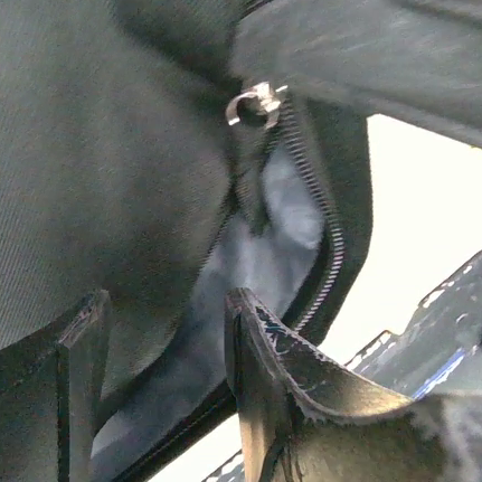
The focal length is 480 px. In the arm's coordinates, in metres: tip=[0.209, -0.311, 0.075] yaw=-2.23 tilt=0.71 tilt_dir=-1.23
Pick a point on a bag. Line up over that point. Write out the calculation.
Bag: at (5, 207)
Where the gripper would land: (122, 250)
Error right in the image ≈ -0.043 m
Error up in the image ≈ 0.023 m
Image right, in the arm's axes = (cos(yaw), sin(yaw)) = (cos(-2.23), sin(-2.23)) = (-0.612, -0.790)
Image up, in the arm's axes = (-sin(yaw), cos(yaw)) = (0.790, -0.612)
Move = error right × image right + error up × image up = -0.043 × (-0.612, -0.790) + 0.023 × (0.790, -0.612) = (0.044, 0.020) m
Goal = tip + move = (0.209, -0.311) + (0.044, 0.020) = (0.253, -0.291) m
Length of the move = √(0.044² + 0.020²) = 0.048 m
Lined up to begin with (within 0.02 m)? 0.048 ≥ 0.02, so no
